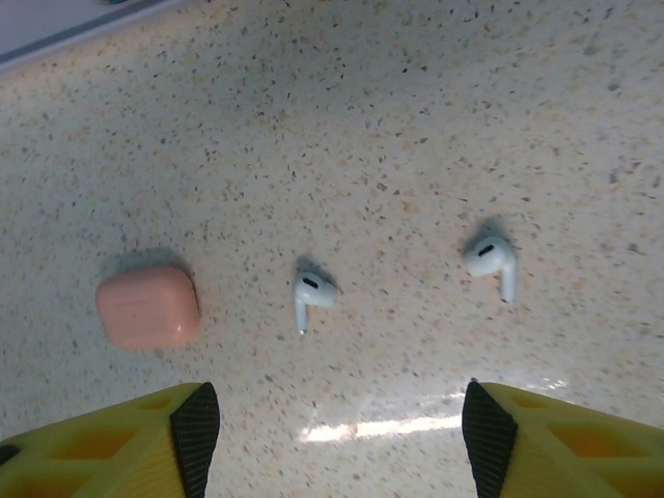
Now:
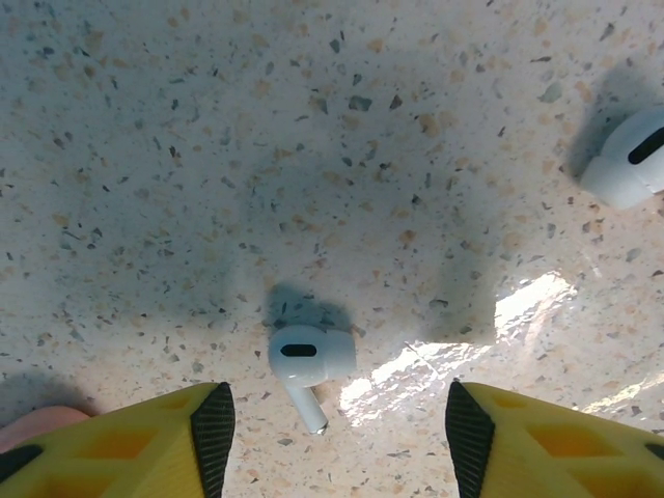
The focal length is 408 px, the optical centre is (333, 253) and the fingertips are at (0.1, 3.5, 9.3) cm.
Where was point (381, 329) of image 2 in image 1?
[353, 294]
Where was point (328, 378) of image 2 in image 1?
[318, 303]
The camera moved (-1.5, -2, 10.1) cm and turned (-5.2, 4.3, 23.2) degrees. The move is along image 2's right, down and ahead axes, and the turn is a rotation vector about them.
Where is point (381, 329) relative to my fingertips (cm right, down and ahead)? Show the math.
Match in image 1: (353, 294)
Lens distortion: small
Without the rotation = (353, 294) rotated by (5.2, -4.3, -23.2) degrees = (330, 253)
Parallax in y = 253 − 329 = -76 px
Pixels from centre = 253 − 253 = 0 px
Depth = (focal length × move down − pixels from centre × move ahead) ÷ parallax = (408 × (-2) − 0 × 10.1) ÷ (-76) = (-816 − 0) ÷ (-76) = -816 ÷ (-76) = 10.7 cm
Right of the camera = (x − centre x) × depth ÷ focal length = (381 − 333) × 10.7 ÷ 408 = 1.3 cm
Down from the camera = (y − centre y) × depth ÷ focal length = (329 − 253) × 10.7 ÷ 408 = 2.0 cm
From the fingertips = (right, down, depth) − fingertips = (1.3, 2.0, 10.7) − (0.1, 3.5, 9.3) = (1.2, -1.5, 1.4) cm
Between the fingers? no
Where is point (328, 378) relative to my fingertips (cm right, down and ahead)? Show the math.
Match in image 1: (318, 303)
Lens distortion: small
Without the rotation = (318, 303) rotated by (5.2, -4.3, -23.2) degrees = (302, 275)
Parallax in y = 275 − 378 = -103 px
Pixels from centre = 275 − 253 = 22 px
Depth = (focal length × move down − pixels from centre × move ahead) ÷ parallax = (408 × (-2) − 22 × 10.1) ÷ (-103) = (-816 − 222.2) ÷ (-103) = -1038.2 ÷ (-103) = 10.1 cm
Right of the camera = (x − centre x) × depth ÷ focal length = (328 − 333) × 10.1 ÷ 408 = -0.1 cm
Down from the camera = (y − centre y) × depth ÷ focal length = (378 − 253) × 10.1 ÷ 408 = 3.1 cm
From the fingertips = (right, down, depth) − fingertips = (-0.1, 3.1, 10.1) − (0.1, 3.5, 9.3) = (-0.2, -0.4, 0.8) cm
Between the fingers? maybe
